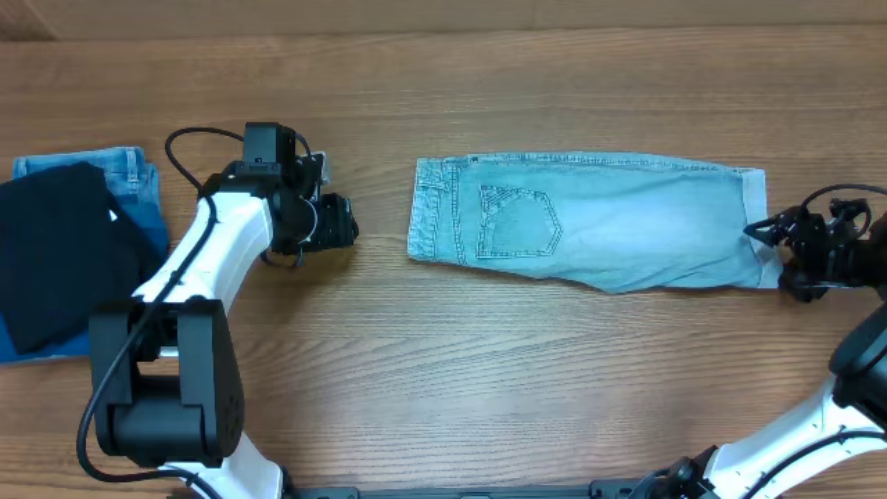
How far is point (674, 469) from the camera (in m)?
0.730
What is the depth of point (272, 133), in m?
0.705
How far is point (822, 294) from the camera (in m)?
0.849
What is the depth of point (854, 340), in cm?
53.8
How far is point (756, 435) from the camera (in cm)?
64.6
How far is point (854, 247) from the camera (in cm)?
77.7
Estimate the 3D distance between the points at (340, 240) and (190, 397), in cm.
36.7
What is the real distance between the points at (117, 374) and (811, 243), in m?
0.813
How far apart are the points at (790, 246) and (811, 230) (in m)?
0.039
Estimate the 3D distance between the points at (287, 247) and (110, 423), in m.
0.382
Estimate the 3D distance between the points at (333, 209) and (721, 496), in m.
0.550
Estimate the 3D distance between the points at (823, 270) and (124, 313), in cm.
79.8
